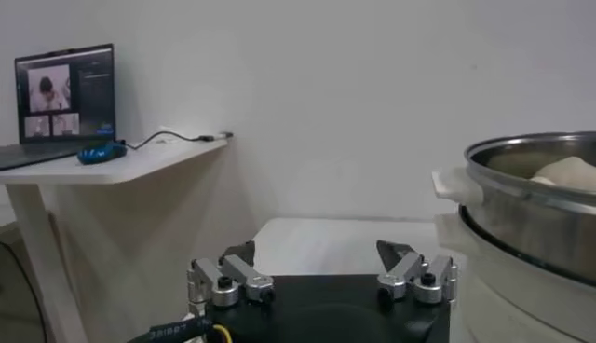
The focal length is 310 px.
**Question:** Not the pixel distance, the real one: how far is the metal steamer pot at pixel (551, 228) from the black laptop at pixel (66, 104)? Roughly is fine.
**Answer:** 1061 mm

